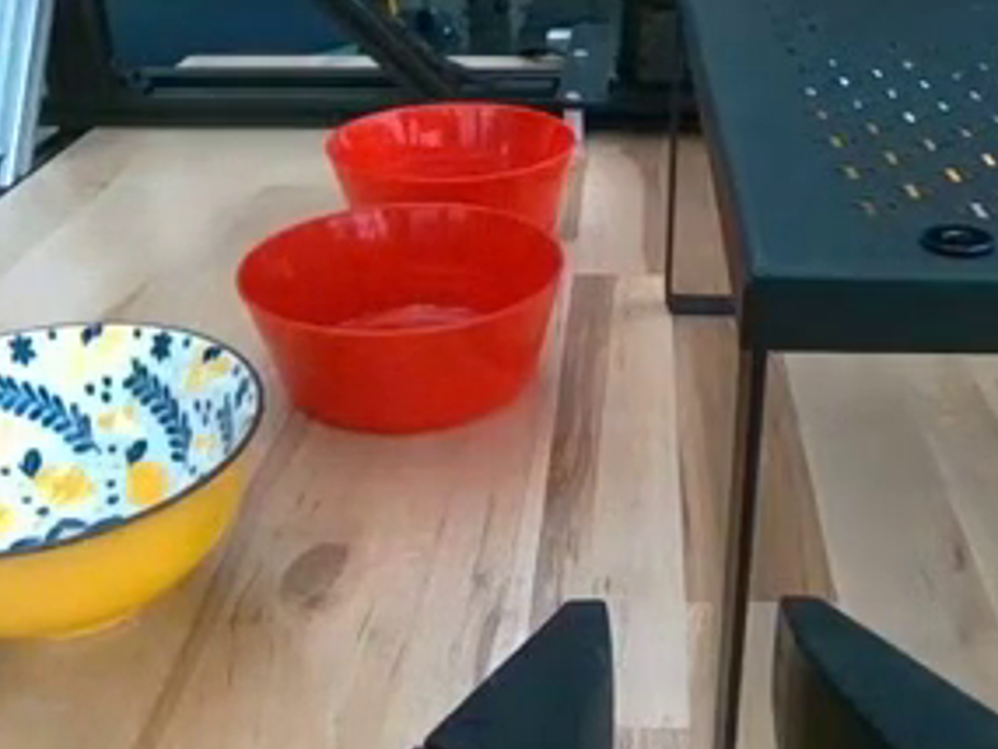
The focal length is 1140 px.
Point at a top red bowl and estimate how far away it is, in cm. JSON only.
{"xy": [446, 152], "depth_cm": 53.5}
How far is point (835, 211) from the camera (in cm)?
16.5
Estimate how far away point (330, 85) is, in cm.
72.7
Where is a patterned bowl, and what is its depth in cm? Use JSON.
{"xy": [19, 481], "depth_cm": 34.6}
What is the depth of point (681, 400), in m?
0.428
